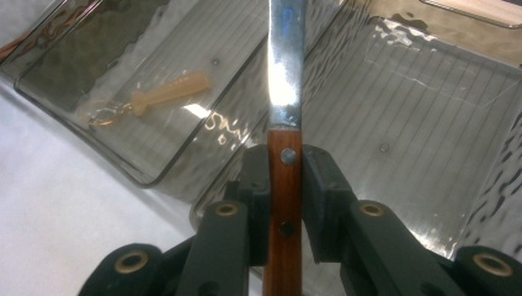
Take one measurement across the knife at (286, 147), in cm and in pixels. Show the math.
Physical span ~ 1.1 cm
Endpoints: (267, 147), (302, 148)
Span in the image = sqrt((302 - 267)**2 + (148 - 147)**2) = 35 px
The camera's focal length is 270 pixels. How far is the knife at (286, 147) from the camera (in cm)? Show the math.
Distance from the camera = focal length * physical span / span in the image = 270 * 1.1 / 35 = 8.5 cm
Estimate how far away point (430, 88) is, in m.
0.24
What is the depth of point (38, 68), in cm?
21.2
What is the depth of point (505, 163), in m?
0.19
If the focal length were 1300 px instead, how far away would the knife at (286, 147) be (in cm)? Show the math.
Distance from the camera = focal length * physical span / span in the image = 1300 * 1.1 / 35 = 40.9 cm
